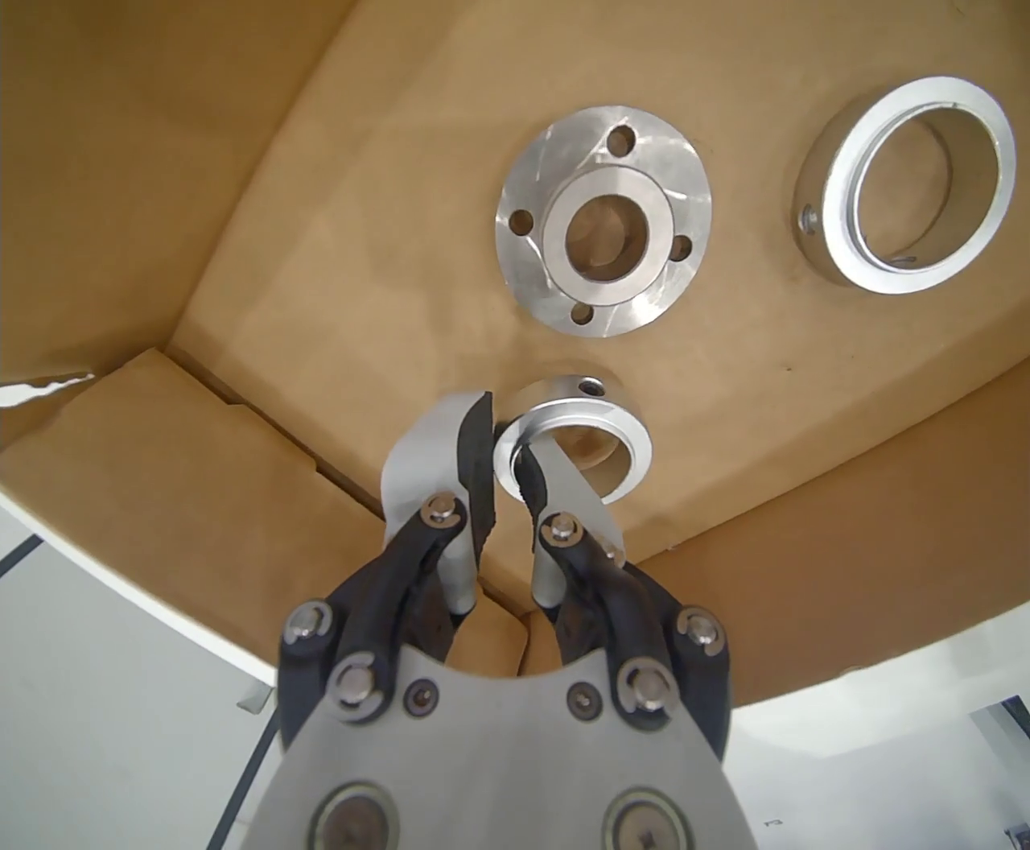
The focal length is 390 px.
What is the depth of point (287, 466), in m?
0.15
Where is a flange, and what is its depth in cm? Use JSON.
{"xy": [616, 172], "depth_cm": 8.1}
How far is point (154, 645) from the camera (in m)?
0.41
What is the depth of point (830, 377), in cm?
11.8
